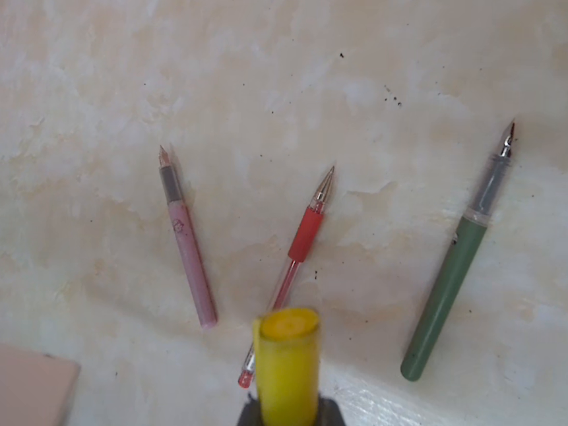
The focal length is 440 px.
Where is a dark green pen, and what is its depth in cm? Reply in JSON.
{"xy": [456, 260], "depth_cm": 20.4}
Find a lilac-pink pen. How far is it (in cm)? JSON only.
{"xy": [189, 248], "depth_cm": 30.1}
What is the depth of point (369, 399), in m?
0.234
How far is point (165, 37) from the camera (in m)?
0.335
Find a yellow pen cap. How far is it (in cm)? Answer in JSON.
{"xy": [287, 363], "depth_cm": 7.9}
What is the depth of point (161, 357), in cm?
32.1
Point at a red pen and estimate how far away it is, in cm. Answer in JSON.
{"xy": [298, 248], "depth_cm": 25.3}
